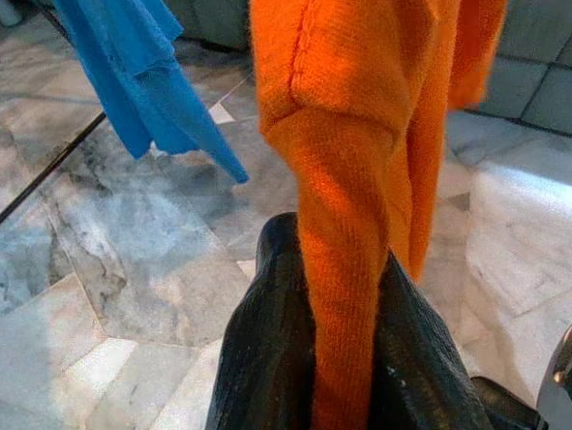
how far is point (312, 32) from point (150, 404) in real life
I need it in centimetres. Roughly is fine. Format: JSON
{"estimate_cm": 82}
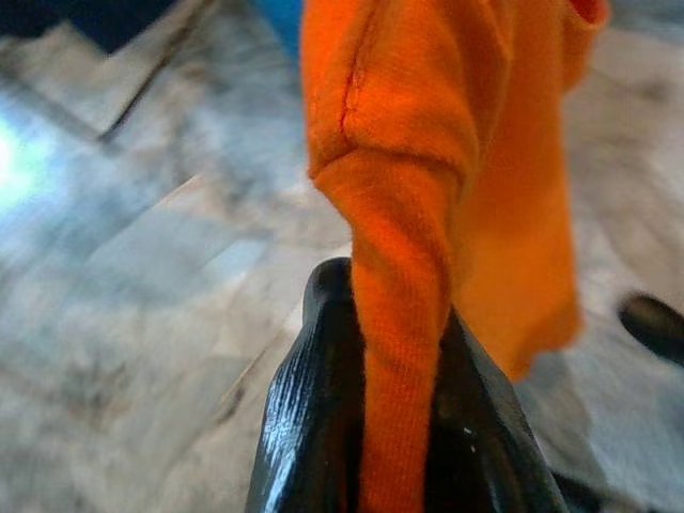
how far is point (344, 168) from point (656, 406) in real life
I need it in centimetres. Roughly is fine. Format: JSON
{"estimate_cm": 74}
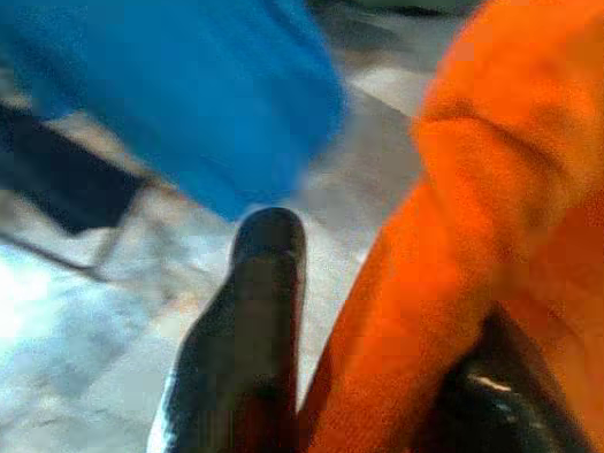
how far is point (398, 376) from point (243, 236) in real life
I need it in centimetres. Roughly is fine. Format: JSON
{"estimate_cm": 4}
